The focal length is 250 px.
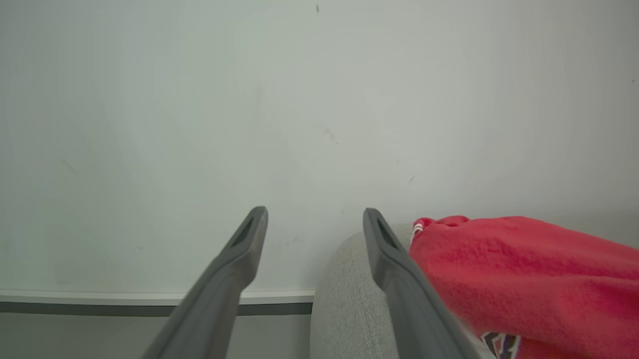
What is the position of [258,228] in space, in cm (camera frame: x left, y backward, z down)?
(2.3, -9.2, 1.1)

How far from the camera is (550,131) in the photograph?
16.13 inches

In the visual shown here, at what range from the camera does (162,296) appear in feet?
1.69

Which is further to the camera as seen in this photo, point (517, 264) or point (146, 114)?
point (146, 114)

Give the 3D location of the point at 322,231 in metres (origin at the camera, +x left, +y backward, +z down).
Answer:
(-0.006, -0.476, 0.062)

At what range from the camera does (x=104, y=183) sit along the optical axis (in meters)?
0.40

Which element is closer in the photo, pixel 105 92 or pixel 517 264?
pixel 517 264

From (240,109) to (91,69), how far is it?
207mm

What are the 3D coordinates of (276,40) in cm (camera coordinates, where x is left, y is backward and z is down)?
(5.7, -32.6, -21.4)

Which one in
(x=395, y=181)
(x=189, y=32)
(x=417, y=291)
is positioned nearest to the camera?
(x=417, y=291)

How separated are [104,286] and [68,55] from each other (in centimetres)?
44.2

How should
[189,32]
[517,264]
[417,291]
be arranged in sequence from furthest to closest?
[189,32]
[517,264]
[417,291]

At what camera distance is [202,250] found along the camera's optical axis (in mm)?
477

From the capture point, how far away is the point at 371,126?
389 millimetres

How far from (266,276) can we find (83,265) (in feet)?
1.20

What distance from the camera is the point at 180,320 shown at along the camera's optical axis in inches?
2.29

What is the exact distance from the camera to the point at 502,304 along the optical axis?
13.4 centimetres

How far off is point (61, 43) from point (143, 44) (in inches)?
4.41

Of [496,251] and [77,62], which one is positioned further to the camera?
[77,62]

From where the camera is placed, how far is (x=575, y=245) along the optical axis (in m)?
0.14

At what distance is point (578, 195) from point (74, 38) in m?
0.90

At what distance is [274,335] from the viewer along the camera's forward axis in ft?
1.72

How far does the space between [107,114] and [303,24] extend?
0.31 metres
